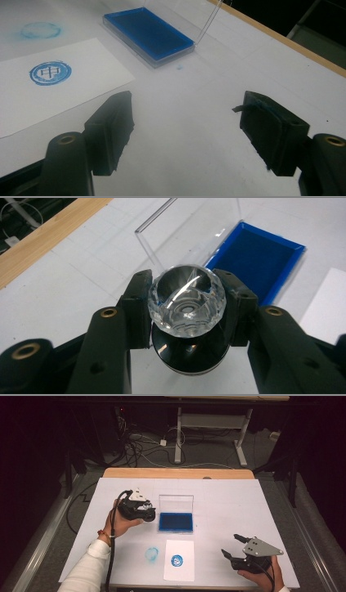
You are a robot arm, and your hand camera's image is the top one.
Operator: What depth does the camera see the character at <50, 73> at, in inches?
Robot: 8.3 inches, roughly.
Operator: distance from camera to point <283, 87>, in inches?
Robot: 11.1 inches.
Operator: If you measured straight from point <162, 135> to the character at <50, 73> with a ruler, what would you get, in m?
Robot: Roughly 0.154 meters in a straight line.
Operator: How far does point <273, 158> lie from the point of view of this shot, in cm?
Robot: About 7.6 centimeters.
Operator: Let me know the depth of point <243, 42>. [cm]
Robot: It's roughly 35.4 centimeters from the lens.
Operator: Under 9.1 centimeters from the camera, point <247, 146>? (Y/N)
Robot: N
